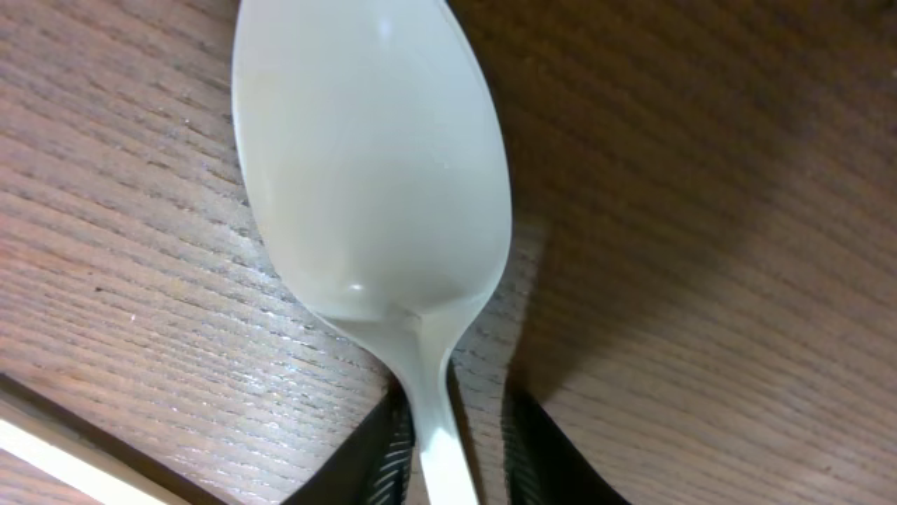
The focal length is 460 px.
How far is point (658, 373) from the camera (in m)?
0.092
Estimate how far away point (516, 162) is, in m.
0.068
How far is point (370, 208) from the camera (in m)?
0.068
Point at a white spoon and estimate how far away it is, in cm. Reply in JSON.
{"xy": [372, 152], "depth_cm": 6.4}
